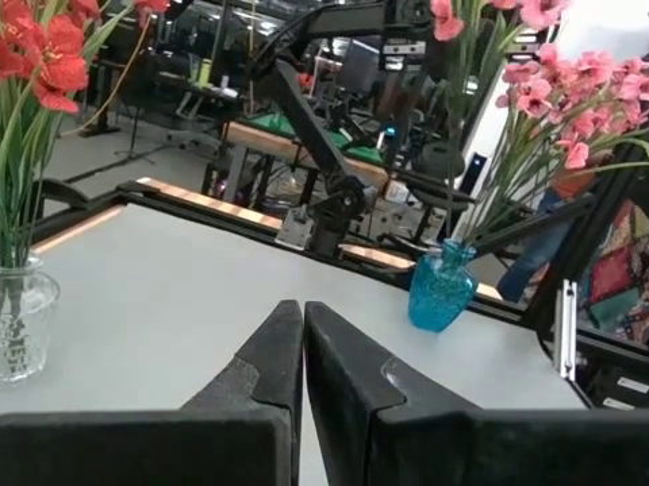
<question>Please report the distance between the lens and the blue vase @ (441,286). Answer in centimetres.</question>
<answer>59.5 centimetres.</answer>
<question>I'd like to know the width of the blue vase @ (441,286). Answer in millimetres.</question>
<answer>86 millimetres.</answer>
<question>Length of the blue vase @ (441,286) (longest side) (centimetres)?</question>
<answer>13.1 centimetres.</answer>
